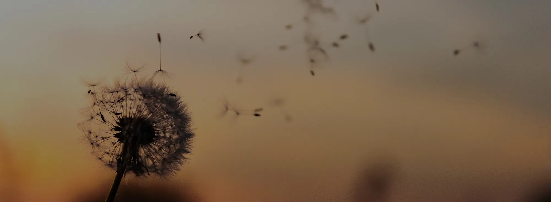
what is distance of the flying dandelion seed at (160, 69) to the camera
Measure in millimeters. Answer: 152 mm
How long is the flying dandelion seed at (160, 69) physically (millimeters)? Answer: 16 mm
